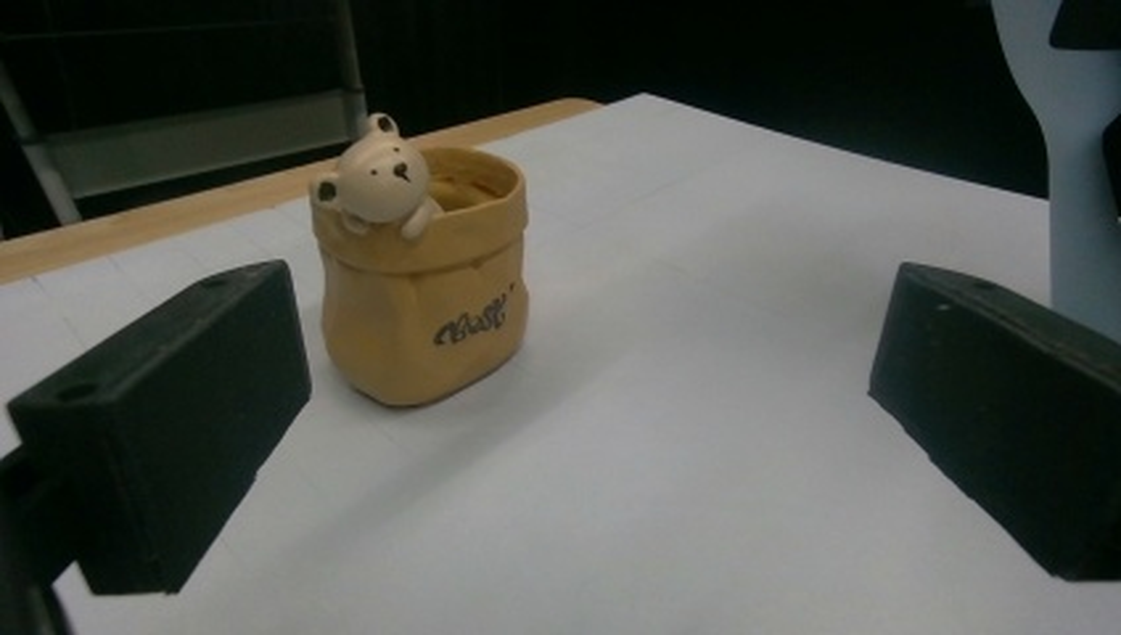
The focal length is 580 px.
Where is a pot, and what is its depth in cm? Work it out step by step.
Pixel: (421, 279)
Opposite edges: (323, 260), (522, 260)
Span in pixels = 522 - 323 = 199 px
Actual span ≈ 7.1 cm
Distance from the camera = focal length × actual span / span in pixels = 580 × 7.1 / 199 = 20.7 cm
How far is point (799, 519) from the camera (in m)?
0.190
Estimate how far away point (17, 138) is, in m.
1.192
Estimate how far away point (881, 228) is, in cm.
38.0
